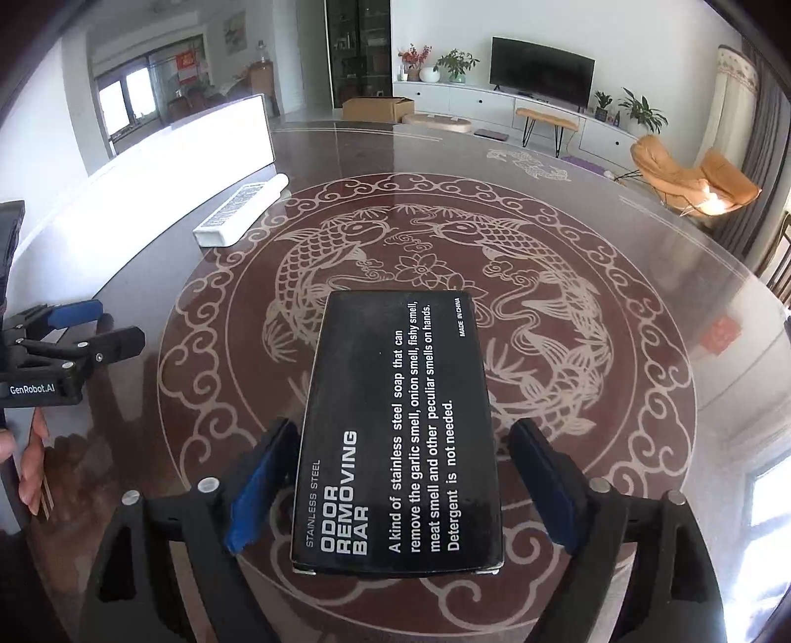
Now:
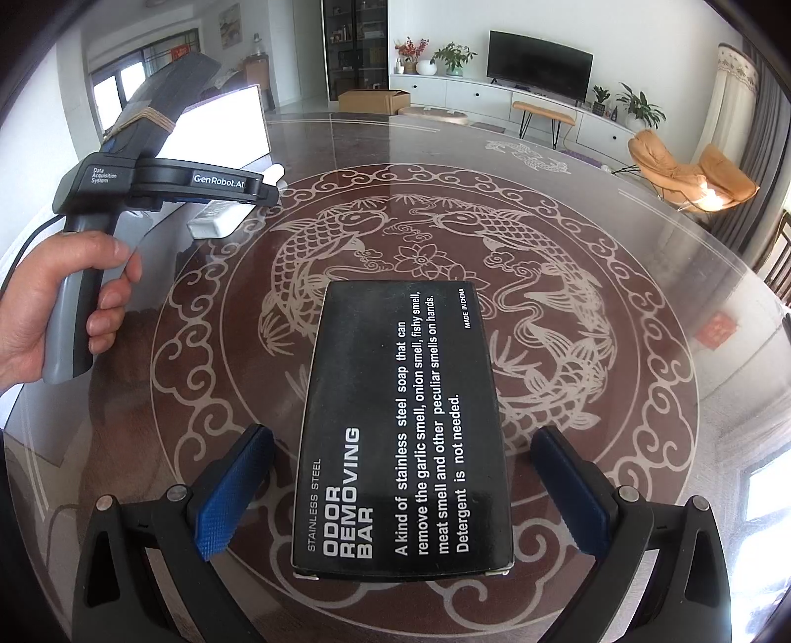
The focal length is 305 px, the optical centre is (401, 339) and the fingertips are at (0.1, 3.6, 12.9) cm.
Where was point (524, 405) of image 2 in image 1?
[520, 411]
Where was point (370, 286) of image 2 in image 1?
[370, 296]
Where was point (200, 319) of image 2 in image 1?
[206, 326]
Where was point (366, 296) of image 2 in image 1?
[365, 305]
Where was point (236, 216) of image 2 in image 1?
[240, 226]
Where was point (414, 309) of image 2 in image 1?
[411, 319]
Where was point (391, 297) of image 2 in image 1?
[390, 306]
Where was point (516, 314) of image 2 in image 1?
[514, 322]
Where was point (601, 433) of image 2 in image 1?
[597, 438]
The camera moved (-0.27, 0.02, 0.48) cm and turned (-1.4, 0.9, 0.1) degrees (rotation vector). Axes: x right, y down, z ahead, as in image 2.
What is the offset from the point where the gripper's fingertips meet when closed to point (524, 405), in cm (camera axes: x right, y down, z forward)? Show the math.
In image 1: (520, 411)
Lens distortion: too large to triangulate
Depth ~ 12.3 cm
Right of the camera ~ 5.4 cm
Down from the camera ~ 2.9 cm
Offset = (right, down, depth) - fingertips = (5.4, 2.9, 12.3) - (0.1, 3.6, 12.9) = (5.3, -0.7, -0.6) cm
Between the fingers? no
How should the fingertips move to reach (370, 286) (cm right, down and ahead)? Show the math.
In image 1: (370, 296)
Lens distortion: small
With the camera's turn undone = (370, 296) rotated by (1.4, -0.9, -0.1) degrees = (365, 288)
Shift in x = 365 - 370 = -5 px, too small to triangulate
Depth ~ 13.3 cm
Right of the camera = (x - centre x) * depth / focal length = (370 - 401) * 13.3 / 305 = -1.4 cm
Down from the camera = (y - centre y) * depth / focal length = (286 - 339) * 13.3 / 305 = -2.3 cm
Offset = (right, down, depth) - fingertips = (-1.4, -2.3, 13.3) - (0.1, 3.6, 12.9) = (-1.5, -5.9, 0.4) cm
Between the fingers? no
